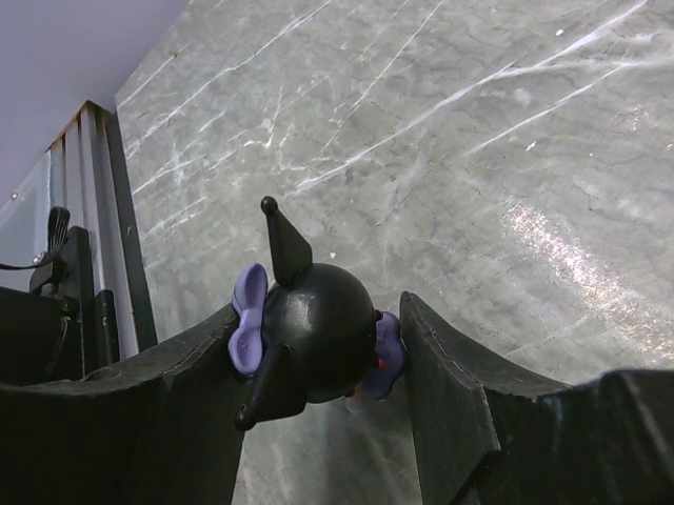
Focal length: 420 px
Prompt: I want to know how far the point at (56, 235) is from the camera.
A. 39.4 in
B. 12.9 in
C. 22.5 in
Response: B

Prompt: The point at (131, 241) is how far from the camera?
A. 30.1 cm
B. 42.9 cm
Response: A

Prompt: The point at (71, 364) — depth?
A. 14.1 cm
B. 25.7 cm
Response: B

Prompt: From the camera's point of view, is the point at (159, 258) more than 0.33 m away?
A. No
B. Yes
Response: A

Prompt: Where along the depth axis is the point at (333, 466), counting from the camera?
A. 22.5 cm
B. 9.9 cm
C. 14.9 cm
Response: C

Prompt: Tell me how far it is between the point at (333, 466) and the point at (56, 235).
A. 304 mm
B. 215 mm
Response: A

